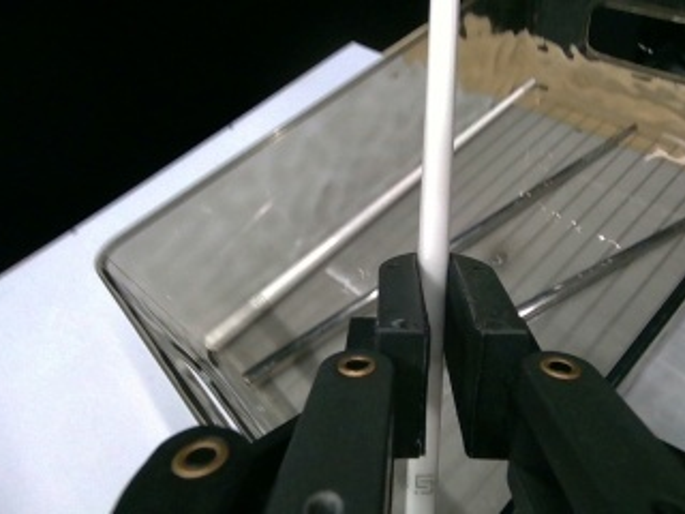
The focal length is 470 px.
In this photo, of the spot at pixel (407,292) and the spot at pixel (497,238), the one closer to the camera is the spot at pixel (407,292).
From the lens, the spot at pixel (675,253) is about 19 cm away.
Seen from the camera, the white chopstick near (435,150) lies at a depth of 9 cm.
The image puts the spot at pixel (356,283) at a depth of 23 cm.
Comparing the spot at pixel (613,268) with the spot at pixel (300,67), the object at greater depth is the spot at pixel (300,67).
